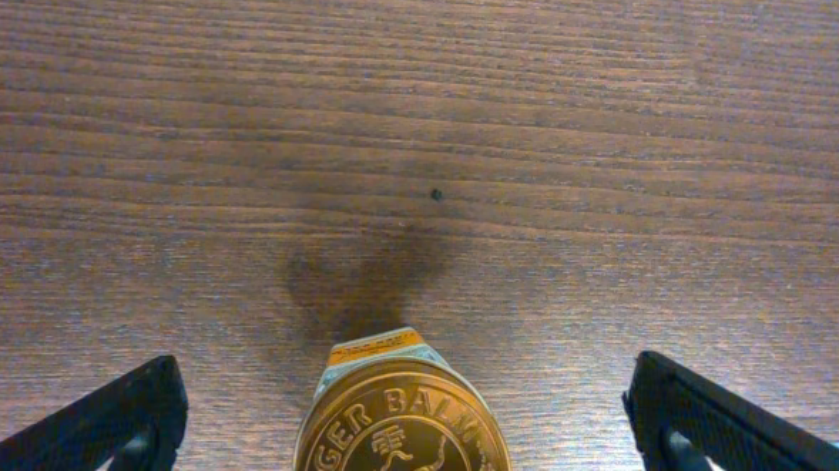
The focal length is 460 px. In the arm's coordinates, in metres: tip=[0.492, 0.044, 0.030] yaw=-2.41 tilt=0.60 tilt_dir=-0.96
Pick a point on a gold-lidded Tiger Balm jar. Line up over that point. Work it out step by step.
Gold-lidded Tiger Balm jar: pixel (399, 419)
Going straight down, the gripper lands at: (405, 378)
Error right in the image: about -0.002 m
Error up in the image: about -0.004 m
Image right, in the arm's axes = (cos(yaw), sin(yaw)) = (cos(-2.41), sin(-2.41)) = (-0.744, -0.668)
Image up, in the arm's axes = (-sin(yaw), cos(yaw)) = (0.668, -0.744)
Move = error right * image right + error up * image up = -0.002 * (-0.744, -0.668) + (-0.004) * (0.668, -0.744) = (-0.001, 0.004) m
New position = tip + move = (0.492, 0.044) + (-0.001, 0.004) = (0.491, 0.048) m
Distance to move = sqrt((-0.001)^2 + 0.004^2) = 0.004 m
Lined up already (within 0.02 m)? 0.004 < 0.02, so yes
